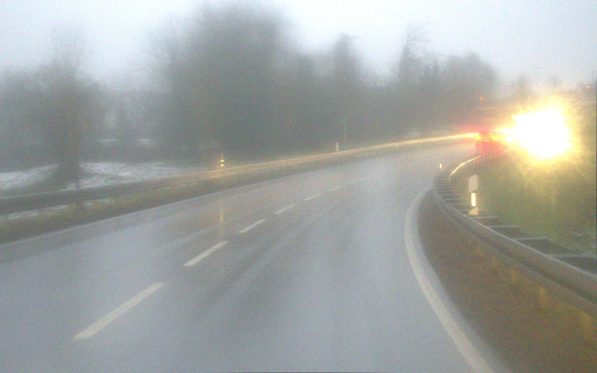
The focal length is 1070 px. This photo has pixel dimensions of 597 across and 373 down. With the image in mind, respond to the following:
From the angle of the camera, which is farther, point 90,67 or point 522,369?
point 90,67

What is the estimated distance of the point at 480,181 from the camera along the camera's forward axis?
14855 mm

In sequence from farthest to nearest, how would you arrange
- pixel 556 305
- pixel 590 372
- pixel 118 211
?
pixel 118 211 → pixel 556 305 → pixel 590 372

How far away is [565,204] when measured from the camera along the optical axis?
31320mm

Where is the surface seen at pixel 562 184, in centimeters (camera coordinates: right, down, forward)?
(872, 6, 3500)

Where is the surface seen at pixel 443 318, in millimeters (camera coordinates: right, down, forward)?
(1503, 1378, 10866)

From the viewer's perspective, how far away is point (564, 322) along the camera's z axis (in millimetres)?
10851

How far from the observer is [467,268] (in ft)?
52.5

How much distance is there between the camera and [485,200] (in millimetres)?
14800

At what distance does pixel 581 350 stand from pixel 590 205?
2033 centimetres

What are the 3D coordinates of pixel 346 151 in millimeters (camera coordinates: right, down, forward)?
(2986, -1846, 63756)

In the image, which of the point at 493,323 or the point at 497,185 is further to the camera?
the point at 497,185

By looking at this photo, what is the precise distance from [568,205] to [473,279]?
17.5 m

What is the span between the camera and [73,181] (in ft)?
194

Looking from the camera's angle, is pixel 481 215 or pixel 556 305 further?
pixel 481 215

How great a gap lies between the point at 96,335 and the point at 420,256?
8755 mm

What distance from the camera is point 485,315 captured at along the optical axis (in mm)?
11128

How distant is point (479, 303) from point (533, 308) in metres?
0.59

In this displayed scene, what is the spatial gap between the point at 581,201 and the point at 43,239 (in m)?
16.2

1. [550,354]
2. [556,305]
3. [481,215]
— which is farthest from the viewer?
[481,215]

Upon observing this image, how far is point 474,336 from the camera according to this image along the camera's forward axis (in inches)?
373

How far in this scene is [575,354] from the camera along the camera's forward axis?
898 centimetres

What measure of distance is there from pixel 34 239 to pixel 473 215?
808cm
